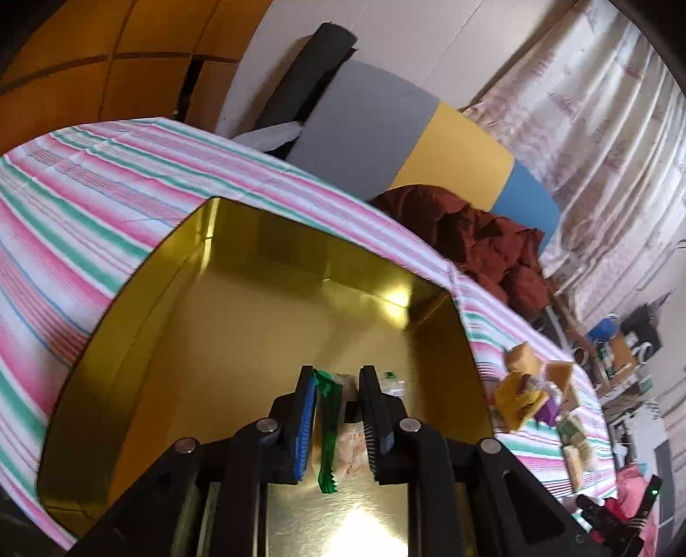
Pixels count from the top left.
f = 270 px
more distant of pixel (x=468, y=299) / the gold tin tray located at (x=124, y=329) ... pixel (x=468, y=299)
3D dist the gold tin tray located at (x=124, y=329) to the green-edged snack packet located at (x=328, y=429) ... 6 inches
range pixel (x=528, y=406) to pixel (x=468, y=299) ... 9 inches
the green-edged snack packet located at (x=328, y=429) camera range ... 4 inches
